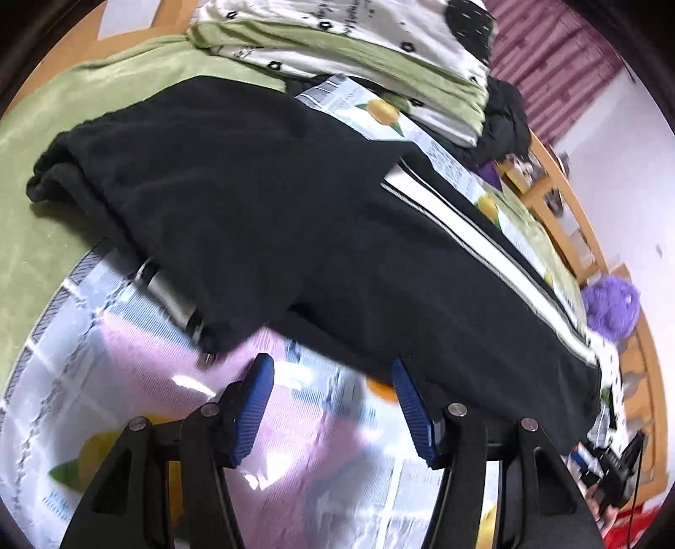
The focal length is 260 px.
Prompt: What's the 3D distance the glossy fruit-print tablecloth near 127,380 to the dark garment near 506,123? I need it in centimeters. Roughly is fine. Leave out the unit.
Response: 77

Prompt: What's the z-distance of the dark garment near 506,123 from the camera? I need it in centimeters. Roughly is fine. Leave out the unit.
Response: 43

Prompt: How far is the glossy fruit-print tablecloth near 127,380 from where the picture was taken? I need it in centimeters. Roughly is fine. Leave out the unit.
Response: 8

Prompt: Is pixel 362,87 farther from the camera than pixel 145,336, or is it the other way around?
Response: pixel 362,87

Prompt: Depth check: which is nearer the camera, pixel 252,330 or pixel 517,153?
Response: pixel 252,330

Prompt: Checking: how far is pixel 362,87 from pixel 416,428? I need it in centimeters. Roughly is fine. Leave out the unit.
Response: 45

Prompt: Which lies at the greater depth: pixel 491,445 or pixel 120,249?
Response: pixel 120,249

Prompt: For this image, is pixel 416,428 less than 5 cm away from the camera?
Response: No

